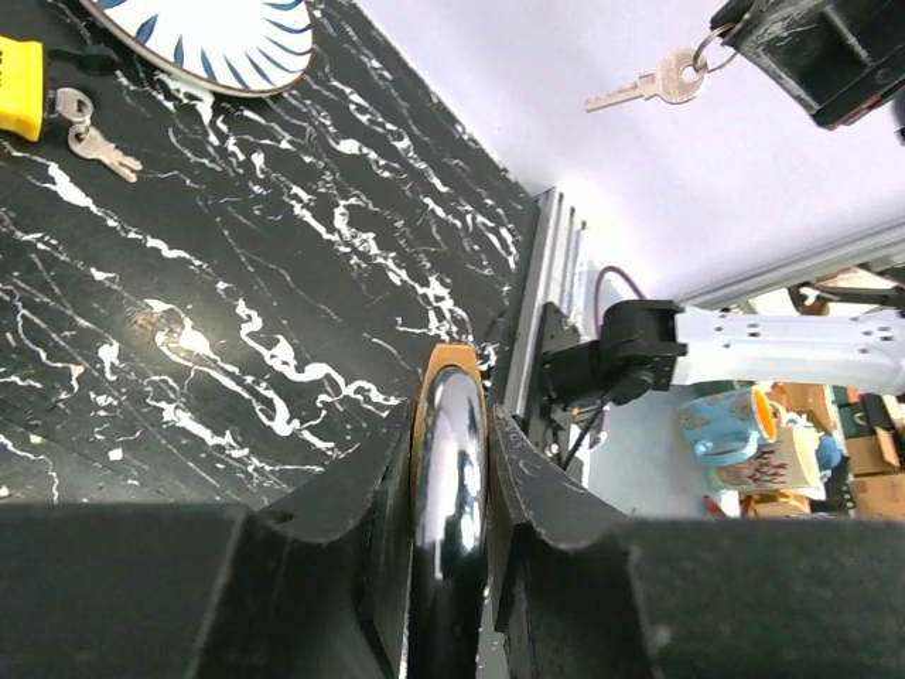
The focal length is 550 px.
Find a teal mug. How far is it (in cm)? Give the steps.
Pixel: (727, 425)
Edges: (686, 437), (784, 416)
Size in the image = sqrt((784 - 686)^2 + (437 - 416)^2) = 100 px
Actual size ≈ 15.7 cm
Distance = focal length * actual size / size in the image = 550 * 15.7 / 100 = 86.3 cm
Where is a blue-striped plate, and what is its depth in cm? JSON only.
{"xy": [243, 48], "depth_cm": 43.0}
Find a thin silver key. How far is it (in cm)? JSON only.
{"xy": [74, 105], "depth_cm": 31.3}
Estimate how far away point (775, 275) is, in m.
0.816
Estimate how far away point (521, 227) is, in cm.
68.6
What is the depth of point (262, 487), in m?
0.345
